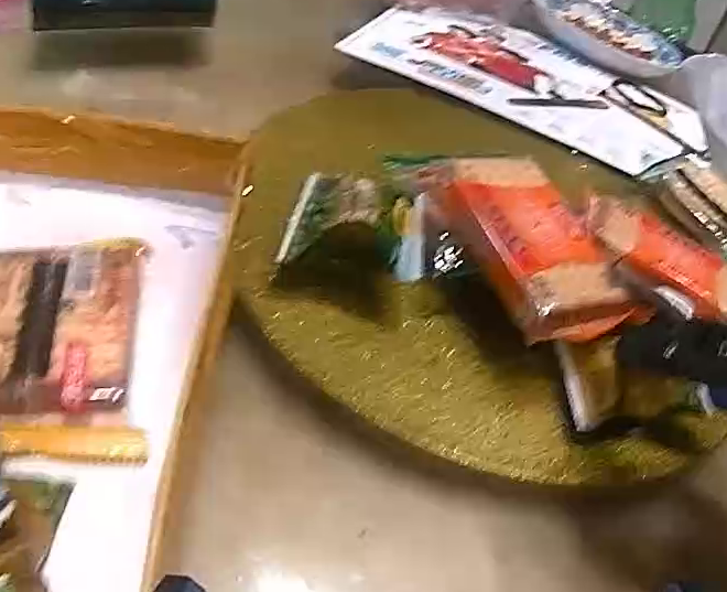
Query: Next, the distance between the surface at column 531, row 486 and the surface at column 658, row 139. Answer in m.
Result: Around 0.372 metres, point to point.
Query: Which is farther away in this picture, the surface at column 658, row 139 or the surface at column 226, row 420?
Result: The more distant is the surface at column 658, row 139.
Query: camera to the surface at column 134, row 165 distance pls
Answer in m.
Result: Around 0.306 metres.
Query: Tell me the distance from the viewpoint to the surface at column 207, row 567. Answer in m.
Result: Around 0.229 metres.
Query: Nearer to camera: the surface at column 530, row 66, or the surface at column 531, row 486?
Result: The surface at column 531, row 486 is the nearer one.
